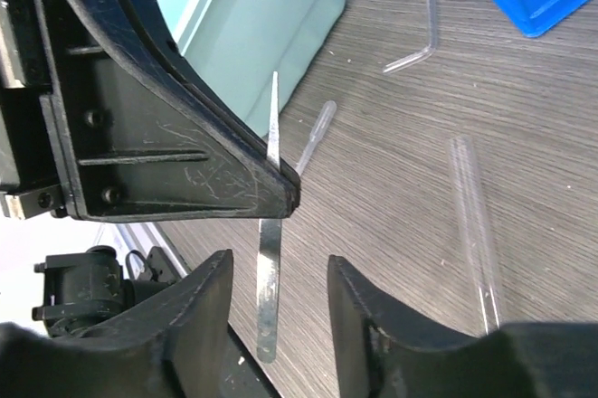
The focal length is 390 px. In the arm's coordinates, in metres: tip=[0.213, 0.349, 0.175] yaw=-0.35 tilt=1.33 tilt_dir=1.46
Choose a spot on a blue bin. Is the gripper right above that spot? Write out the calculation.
Blue bin: pixel (526, 17)
Where the gripper would land: (451, 304)
Offset right in the image ≈ 0.083 m
Offset up in the image ≈ 0.166 m
Image right, in the arm's axes = (cos(yaw), sin(yaw)) = (cos(-0.35), sin(-0.35)) = (0.939, -0.343)
Image up, in the arm's axes = (-sin(yaw), cos(yaw)) = (0.343, 0.939)
Move = offset right · image right + offset up · image up = 0.083 · (0.939, -0.343) + 0.166 · (0.343, 0.939) = (0.135, 0.127) m
New position = tip + move = (0.213, 0.349) + (0.135, 0.127) = (0.348, 0.476) m
Length of the move = √(0.135² + 0.127²) = 0.185 m
Lined up (within 0.02 m)? 0.185 ≥ 0.02, so no
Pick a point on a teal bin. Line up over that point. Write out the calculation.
Teal bin: pixel (244, 38)
Where the gripper would land: (451, 304)
Offset right in the image ≈ -0.103 m
Offset up in the image ≈ 0.223 m
Image right, in the arm's axes = (cos(yaw), sin(yaw)) = (cos(-0.35), sin(-0.35)) = (0.939, -0.343)
Image up, in the arm's axes = (-sin(yaw), cos(yaw)) = (0.343, 0.939)
Move = offset right · image right + offset up · image up = -0.103 · (0.939, -0.343) + 0.223 · (0.343, 0.939) = (-0.020, 0.245) m
New position = tip + move = (0.213, 0.349) + (-0.020, 0.245) = (0.193, 0.594) m
Length of the move = √((-0.020)² + 0.245²) = 0.246 m
Lined up already (within 0.02 m)? 0.246 ≥ 0.02, so no
